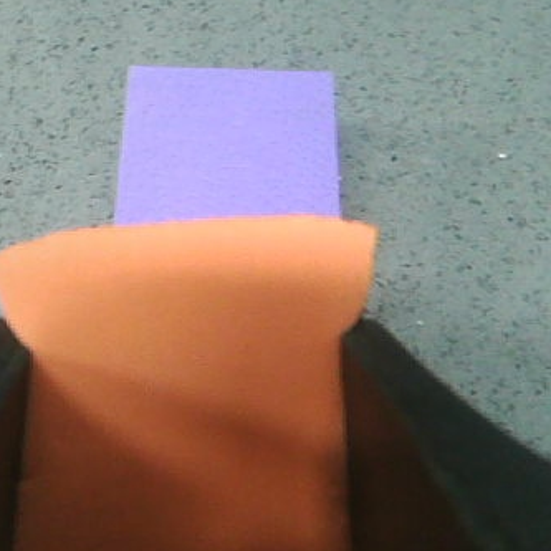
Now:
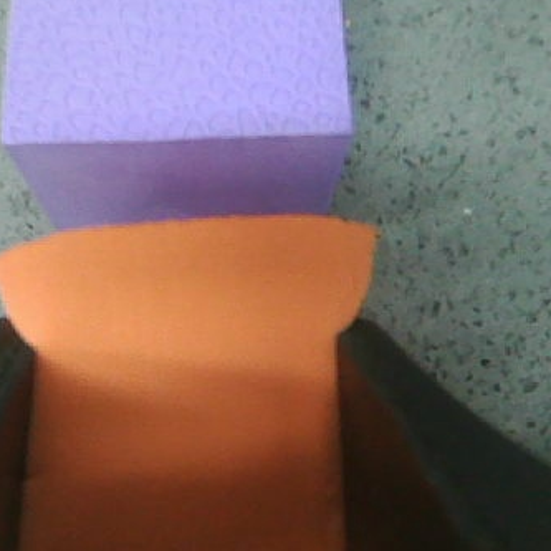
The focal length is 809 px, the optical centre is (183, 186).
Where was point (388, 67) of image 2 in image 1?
[367, 212]
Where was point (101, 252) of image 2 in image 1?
moved
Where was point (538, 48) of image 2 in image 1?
[476, 207]
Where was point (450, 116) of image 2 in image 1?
[411, 252]
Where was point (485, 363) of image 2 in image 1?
hidden
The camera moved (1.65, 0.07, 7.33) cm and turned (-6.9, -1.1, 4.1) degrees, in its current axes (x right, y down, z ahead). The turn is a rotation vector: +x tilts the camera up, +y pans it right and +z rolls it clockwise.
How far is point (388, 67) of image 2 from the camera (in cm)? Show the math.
In image 1: (367, 212)
Lens distortion: small
Without the rotation = (367, 212) rotated by (6.9, 1.1, -4.1) degrees = (382, 100)
Shift in y = 100 − 67 = 33 px
Pixels from centre = 100 − 186 = -86 px
Depth = (focal length × move down − pixels from centre × move ahead) / shift = (809 × 0.07 − (-86) × 7.33) / 33 = (56.63 − (-630.38)) / 33 = 687.01 / 33 = 20.8 cm
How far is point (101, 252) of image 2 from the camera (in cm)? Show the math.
In image 1: it moved, so can't triangulate
Depth ≈ 10.8 cm
